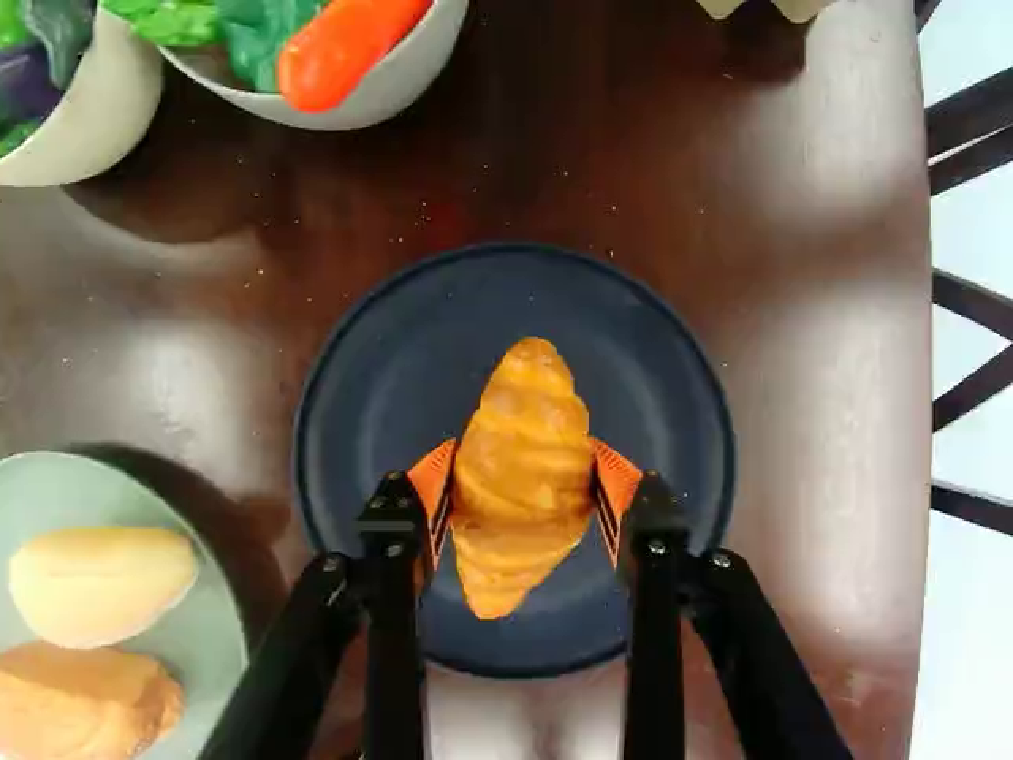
> Of the bright orange carrot and the dark blue plate, which sits deeper in the scene?
dark blue plate
> i need the depth for the croissant at (523,466)
Measure in centimeters. Leave out the unit.
15.2
> Can you estimate how wide the croissant at (523,466) actually is in centimeters? Leave out the unit.
5.8
